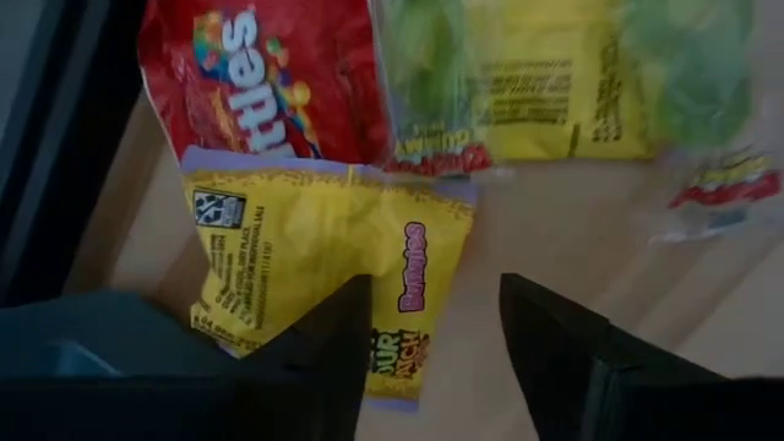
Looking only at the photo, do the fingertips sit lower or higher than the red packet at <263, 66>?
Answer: lower
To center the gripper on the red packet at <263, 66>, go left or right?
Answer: left
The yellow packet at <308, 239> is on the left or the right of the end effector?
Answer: left
